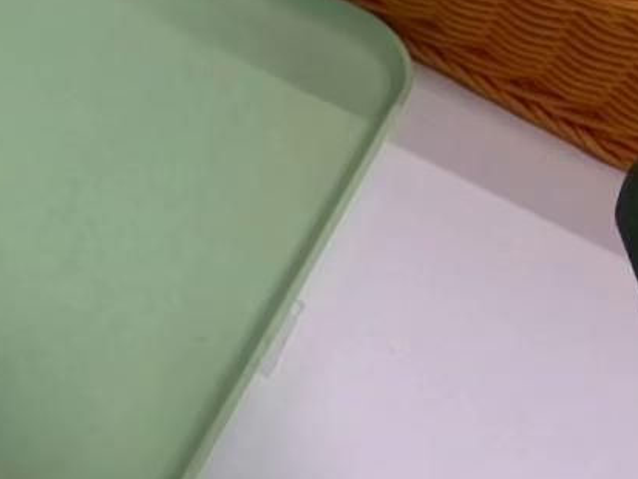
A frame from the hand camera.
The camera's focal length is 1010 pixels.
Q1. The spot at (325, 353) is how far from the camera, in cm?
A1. 30.7

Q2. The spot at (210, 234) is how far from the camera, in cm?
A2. 32.0

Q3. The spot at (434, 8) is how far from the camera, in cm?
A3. 37.1

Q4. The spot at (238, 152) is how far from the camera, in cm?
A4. 34.4

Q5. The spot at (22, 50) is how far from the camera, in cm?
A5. 34.7

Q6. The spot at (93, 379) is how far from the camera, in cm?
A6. 27.8

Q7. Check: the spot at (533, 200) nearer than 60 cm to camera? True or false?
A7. True.

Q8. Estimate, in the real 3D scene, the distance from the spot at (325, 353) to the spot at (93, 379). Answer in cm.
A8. 7.1

